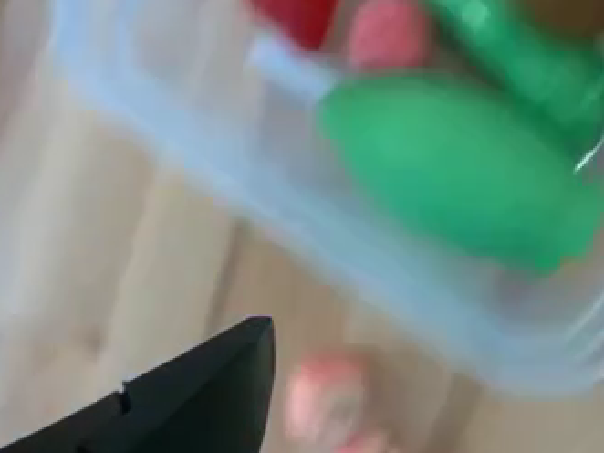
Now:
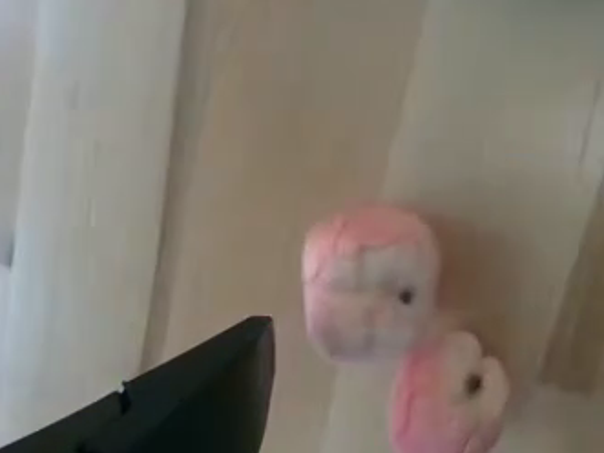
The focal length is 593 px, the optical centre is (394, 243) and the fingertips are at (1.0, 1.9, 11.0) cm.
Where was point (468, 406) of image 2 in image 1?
out of view
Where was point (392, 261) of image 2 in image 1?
[340, 395]
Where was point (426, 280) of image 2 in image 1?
[358, 403]
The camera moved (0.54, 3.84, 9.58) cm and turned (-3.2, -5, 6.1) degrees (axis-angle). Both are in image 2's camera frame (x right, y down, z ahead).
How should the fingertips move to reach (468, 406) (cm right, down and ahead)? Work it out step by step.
In image 1: out of view, so can't triangulate
Estimated depth: about 12.8 cm
Right of the camera = (x - centre x) * depth / focal length = (468 - 394) * 12.8 / 593 = 1.6 cm
Down from the camera = (y - centre y) * depth / focal length = (406 - 243) * 12.8 / 593 = 3.5 cm
From the fingertips = (right, down, depth) - fingertips = (1.6, 3.5, 12.8) - (1.0, 1.9, 11.0) = (0.6, 1.6, 1.8) cm
If I closed now, would that point be between the fingertips? no
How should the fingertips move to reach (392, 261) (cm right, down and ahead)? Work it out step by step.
In image 1: (340, 395)
Lens distortion: small
Without the rotation = (340, 395) rotated by (3.2, 5, -6.1) degrees = (407, 362)
Shift in y = 362 - 261 = 101 px
Pixels from centre = 362 - 243 = 119 px
Depth = (focal length * move down - pixels from centre * move ahead) / shift = (593 * 3.84 - 119 * 9.58) / 101 = (2277.12 - 1140.02) / 101 = 1137.1 / 101 = 11.3 cm
Right of the camera = (x - centre x) * depth / focal length = (392 - 394) * 11.3 / 593 = 0.0 cm
Down from the camera = (y - centre y) * depth / focal length = (261 - 243) * 11.3 / 593 = 0.3 cm
From the fingertips = (right, down, depth) - fingertips = (0.0, 0.3, 11.3) - (1.0, 1.9, 11.0) = (-1.0, -1.6, 0.3) cm
If I closed now, would that point be between the fingertips? maybe
